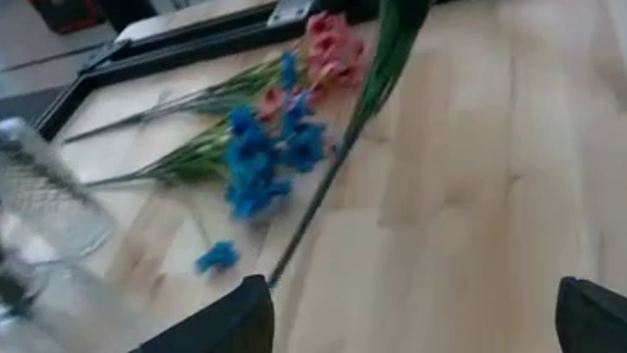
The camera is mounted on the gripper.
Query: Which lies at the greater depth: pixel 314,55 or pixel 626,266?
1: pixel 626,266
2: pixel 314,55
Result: 2
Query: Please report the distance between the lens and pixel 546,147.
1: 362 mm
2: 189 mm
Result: 1
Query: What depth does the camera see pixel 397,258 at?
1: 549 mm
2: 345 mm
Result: 2
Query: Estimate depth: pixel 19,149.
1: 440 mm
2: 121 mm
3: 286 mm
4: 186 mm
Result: 1
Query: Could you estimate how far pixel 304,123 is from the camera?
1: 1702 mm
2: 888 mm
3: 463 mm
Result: 3
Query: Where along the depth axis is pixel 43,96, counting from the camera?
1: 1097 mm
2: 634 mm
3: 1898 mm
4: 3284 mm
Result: 4
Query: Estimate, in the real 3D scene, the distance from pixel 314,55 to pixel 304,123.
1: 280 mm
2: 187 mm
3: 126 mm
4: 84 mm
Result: 4
